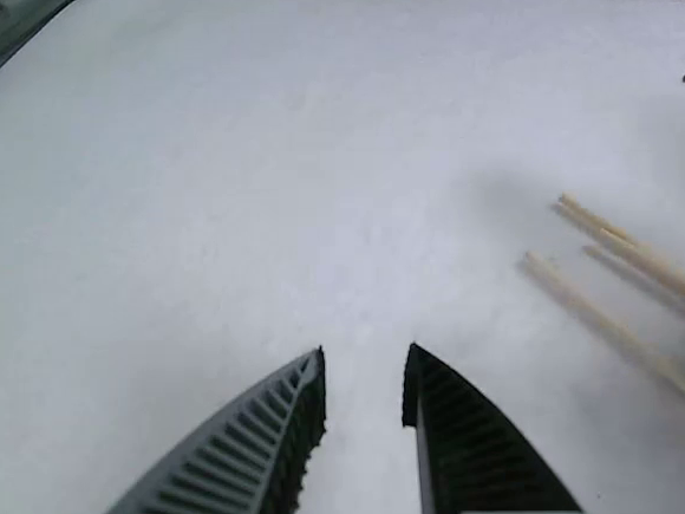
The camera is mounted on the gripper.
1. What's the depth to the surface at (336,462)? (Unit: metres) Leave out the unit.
0.209
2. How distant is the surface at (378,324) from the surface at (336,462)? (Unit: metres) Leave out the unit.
0.064
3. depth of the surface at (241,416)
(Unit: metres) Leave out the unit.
0.105
